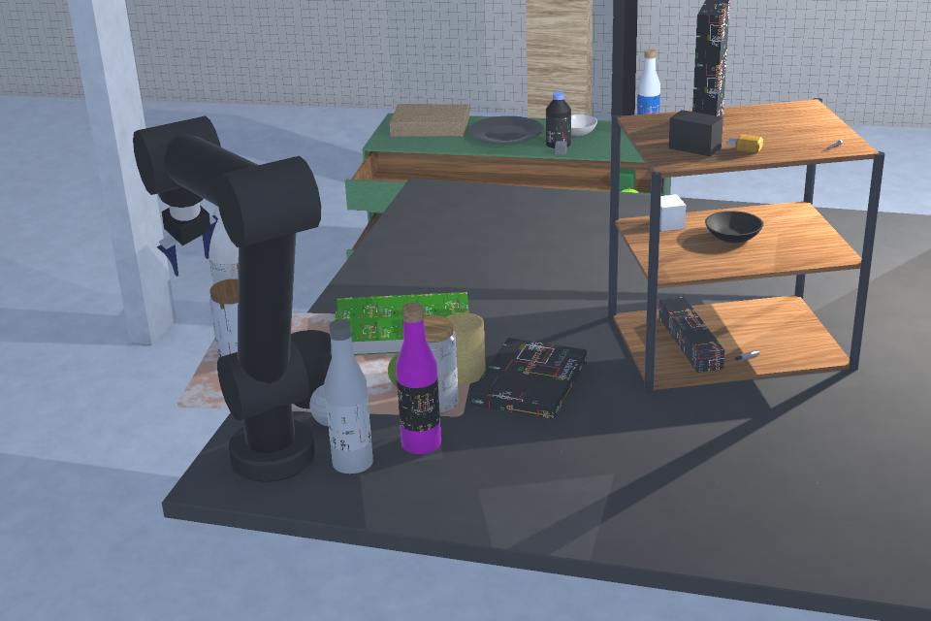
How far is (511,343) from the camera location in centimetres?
216.8

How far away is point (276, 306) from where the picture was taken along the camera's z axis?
1724 mm

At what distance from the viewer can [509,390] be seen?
2038 millimetres

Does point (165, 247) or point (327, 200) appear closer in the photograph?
point (165, 247)

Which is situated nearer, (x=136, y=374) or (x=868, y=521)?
(x=868, y=521)

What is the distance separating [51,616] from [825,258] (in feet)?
5.407

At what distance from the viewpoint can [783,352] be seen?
213.9 centimetres

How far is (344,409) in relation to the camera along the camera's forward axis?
1847mm

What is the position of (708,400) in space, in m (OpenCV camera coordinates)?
(0.378, 0.140, 2.037)

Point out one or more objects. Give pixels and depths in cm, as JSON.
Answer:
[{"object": "bottle", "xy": [347, 405], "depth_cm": 184.3}, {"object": "box", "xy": [529, 377], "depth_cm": 206.9}]

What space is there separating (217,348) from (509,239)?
26.13 inches

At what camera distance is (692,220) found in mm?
2172

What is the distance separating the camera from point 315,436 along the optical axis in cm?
198.9

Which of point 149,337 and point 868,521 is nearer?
point 868,521

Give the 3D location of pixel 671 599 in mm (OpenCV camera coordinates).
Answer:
(407, 570, 2583)

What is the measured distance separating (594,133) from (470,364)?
1.613m

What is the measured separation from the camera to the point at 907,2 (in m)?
4.556

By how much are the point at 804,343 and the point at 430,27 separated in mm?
3080
